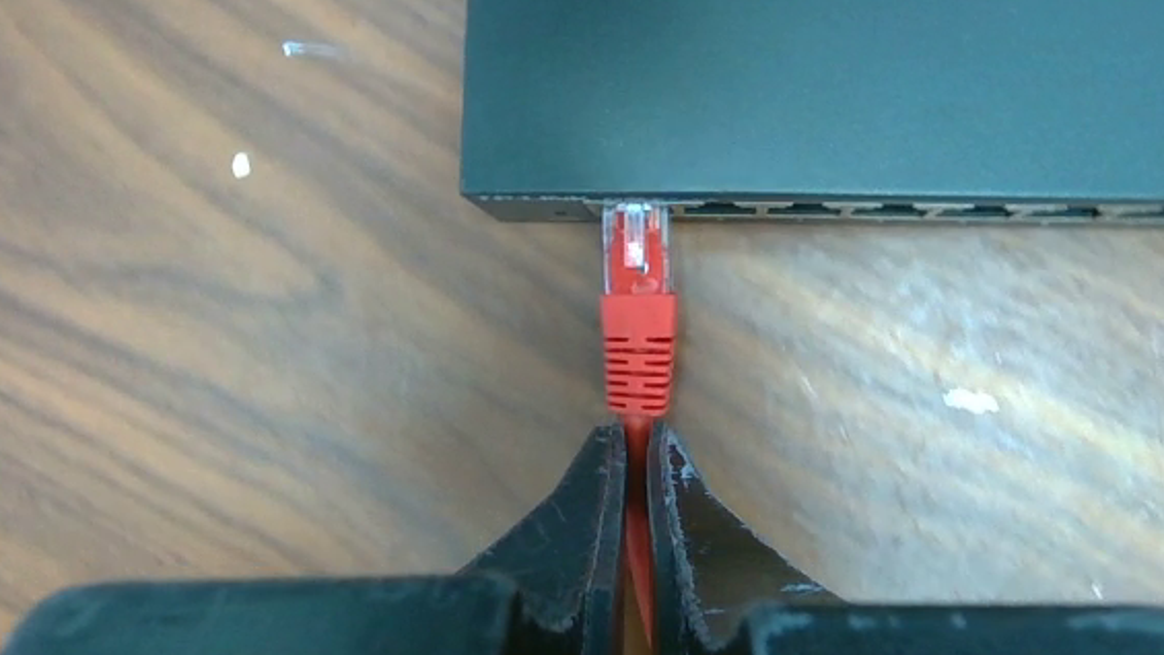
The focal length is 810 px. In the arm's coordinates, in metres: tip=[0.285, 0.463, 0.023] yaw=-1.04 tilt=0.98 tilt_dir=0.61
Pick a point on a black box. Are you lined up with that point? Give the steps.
Black box: pixel (841, 27)
Where the gripper would land if lowered straight down: (640, 445)
Error right in the picture ≈ 0.037 m
Error up in the picture ≈ 0.070 m
Picture right, in the arm's axes = (cos(yaw), sin(yaw)) = (cos(-1.04), sin(-1.04)) = (0.506, -0.862)
Picture up, in the arm's axes = (-sin(yaw), cos(yaw)) = (0.862, 0.506)
Move = error right × picture right + error up × picture up = 0.037 × (0.506, -0.862) + 0.070 × (0.862, 0.506) = (0.079, 0.004) m
New position = tip + move = (0.285, 0.463) + (0.079, 0.004) = (0.364, 0.467) m
Distance to move = √(0.079² + 0.004²) = 0.079 m
Lined up (within 0.02 m)? 0.079 ≥ 0.02, so no
